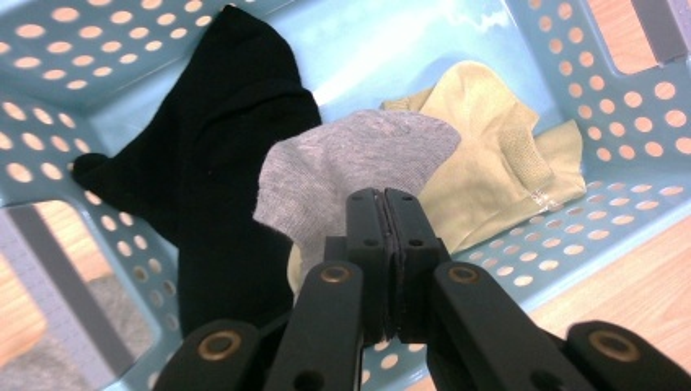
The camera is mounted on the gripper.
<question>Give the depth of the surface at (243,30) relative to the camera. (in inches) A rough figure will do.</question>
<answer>approx. 8 in</answer>
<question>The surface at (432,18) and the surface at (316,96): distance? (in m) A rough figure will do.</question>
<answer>approx. 0.09 m</answer>
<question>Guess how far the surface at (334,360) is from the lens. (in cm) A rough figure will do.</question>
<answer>approx. 5 cm</answer>
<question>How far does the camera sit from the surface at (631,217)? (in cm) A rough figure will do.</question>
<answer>approx. 17 cm</answer>
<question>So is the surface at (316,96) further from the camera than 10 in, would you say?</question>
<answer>no</answer>
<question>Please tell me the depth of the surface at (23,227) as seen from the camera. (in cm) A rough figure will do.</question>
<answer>approx. 13 cm</answer>
